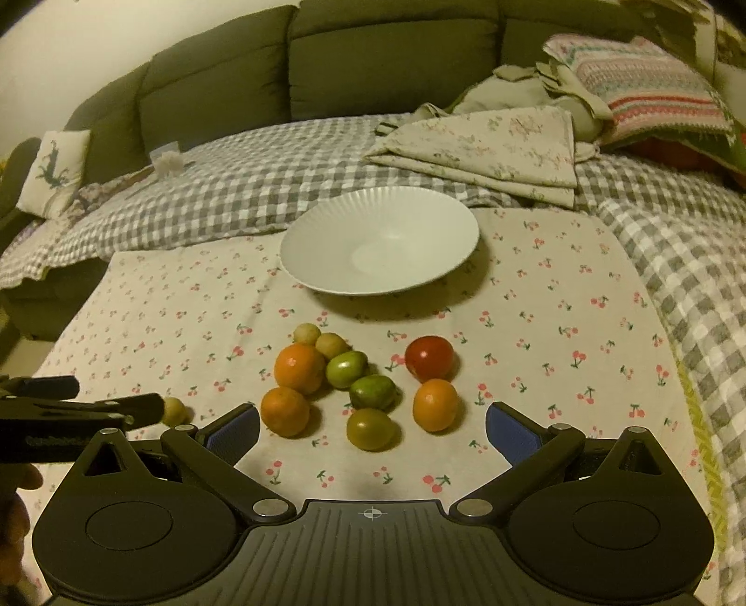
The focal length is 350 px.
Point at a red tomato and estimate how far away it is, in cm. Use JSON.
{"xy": [430, 357], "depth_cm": 25.2}
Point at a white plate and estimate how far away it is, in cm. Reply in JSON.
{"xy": [380, 252], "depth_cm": 39.0}
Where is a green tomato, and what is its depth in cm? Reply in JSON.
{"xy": [370, 430], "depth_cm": 22.2}
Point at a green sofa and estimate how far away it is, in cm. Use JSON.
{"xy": [392, 65], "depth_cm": 69.8}
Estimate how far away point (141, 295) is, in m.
0.427
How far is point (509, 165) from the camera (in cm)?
42.7
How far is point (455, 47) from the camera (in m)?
0.641
